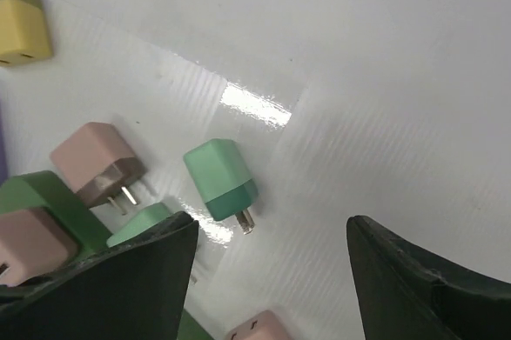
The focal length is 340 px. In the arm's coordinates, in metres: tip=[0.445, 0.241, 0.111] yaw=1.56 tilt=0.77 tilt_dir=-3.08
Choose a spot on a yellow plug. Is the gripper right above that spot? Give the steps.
Yellow plug: pixel (23, 31)
Spot straight below the gripper: (282, 188)
Gap right in the picture ≈ -0.167 m
Gap up in the picture ≈ 0.104 m
Picture right, in the arm's axes = (cos(yaw), sin(yaw)) = (cos(1.56), sin(1.56)) = (0.011, 1.000)
Picture up, in the arm's axes = (-sin(yaw), cos(yaw)) = (-1.000, 0.011)
Move = gap right × picture right + gap up × picture up = -0.167 × (0.011, 1.000) + 0.104 × (-1.000, 0.011) = (-0.106, -0.166) m
New position = tip + move = (0.445, 0.241) + (-0.106, -0.166) = (0.339, 0.075) m
Length of the move = √((-0.106)² + (-0.166)²) = 0.197 m
Lined up (within 0.02 m)? 0.197 ≥ 0.02, so no
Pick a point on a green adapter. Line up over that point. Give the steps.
Green adapter: pixel (218, 168)
Spot straight below the gripper: (282, 188)
Gap right in the picture ≈ -0.036 m
Gap up in the picture ≈ 0.018 m
Picture right, in the arm's axes = (cos(yaw), sin(yaw)) = (cos(1.56), sin(1.56)) = (0.011, 1.000)
Picture up, in the arm's axes = (-sin(yaw), cos(yaw)) = (-1.000, 0.011)
Move = gap right × picture right + gap up × picture up = -0.036 × (0.011, 1.000) + 0.018 × (-1.000, 0.011) = (-0.018, -0.036) m
New position = tip + move = (0.445, 0.241) + (-0.018, -0.036) = (0.427, 0.205) m
Length of the move = √((-0.018)² + (-0.036)²) = 0.040 m
Lined up before moving (within 0.02 m)? 0.040 ≥ 0.02, so no
